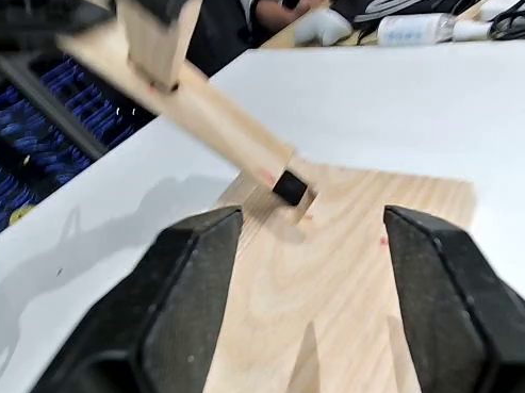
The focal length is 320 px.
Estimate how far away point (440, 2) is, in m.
0.46
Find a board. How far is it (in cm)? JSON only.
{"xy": [313, 353], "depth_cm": 17.4}
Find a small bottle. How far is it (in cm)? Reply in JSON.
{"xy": [433, 28], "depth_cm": 40.4}
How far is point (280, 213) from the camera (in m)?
0.26
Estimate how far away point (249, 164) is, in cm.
21.6
